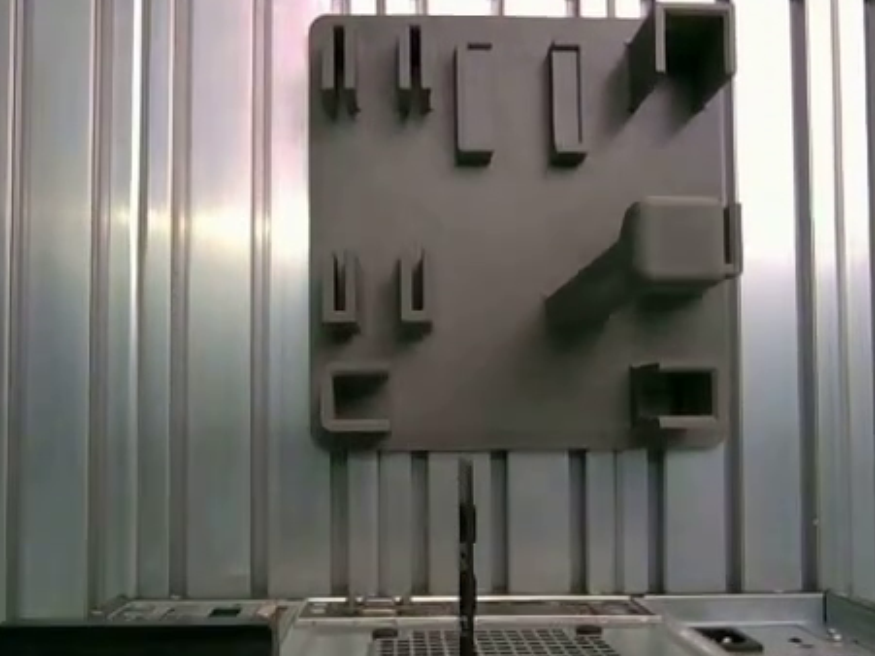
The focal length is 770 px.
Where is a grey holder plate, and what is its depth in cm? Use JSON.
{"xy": [489, 152], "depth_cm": 37.1}
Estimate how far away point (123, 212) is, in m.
0.380
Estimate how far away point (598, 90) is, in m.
0.384
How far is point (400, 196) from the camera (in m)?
0.379
